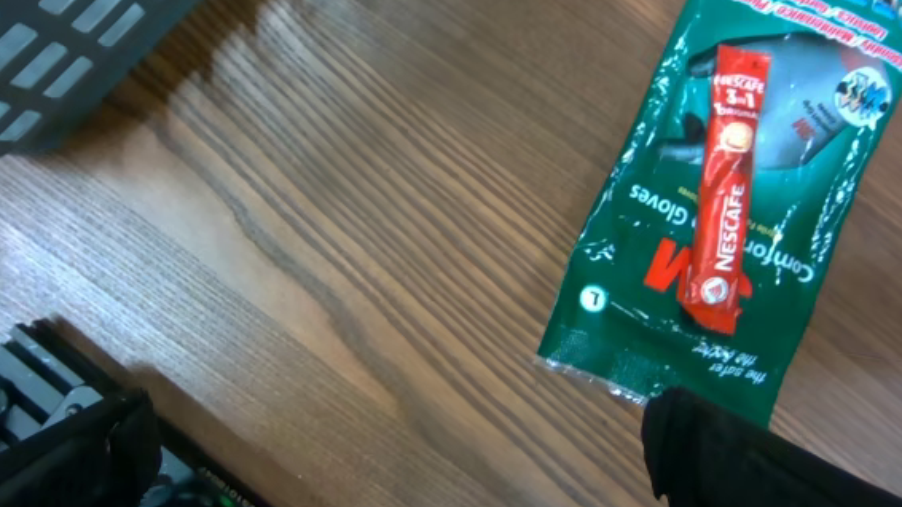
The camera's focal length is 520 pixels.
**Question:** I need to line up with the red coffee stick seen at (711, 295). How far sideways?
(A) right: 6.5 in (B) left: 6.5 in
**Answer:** (A)

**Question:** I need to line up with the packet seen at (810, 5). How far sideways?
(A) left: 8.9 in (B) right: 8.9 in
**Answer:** (B)

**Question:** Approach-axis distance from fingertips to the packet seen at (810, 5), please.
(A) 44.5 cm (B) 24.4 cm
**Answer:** (B)

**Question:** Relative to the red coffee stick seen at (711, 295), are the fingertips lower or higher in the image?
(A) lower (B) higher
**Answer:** (A)

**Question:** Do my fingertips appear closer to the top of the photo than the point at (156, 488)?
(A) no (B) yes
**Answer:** (B)

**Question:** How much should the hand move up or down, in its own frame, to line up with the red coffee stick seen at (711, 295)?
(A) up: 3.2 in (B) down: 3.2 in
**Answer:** (B)

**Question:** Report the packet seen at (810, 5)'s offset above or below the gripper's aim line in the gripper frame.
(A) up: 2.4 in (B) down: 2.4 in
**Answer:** (A)

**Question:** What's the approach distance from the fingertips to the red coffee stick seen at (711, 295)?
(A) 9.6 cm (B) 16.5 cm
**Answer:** (B)

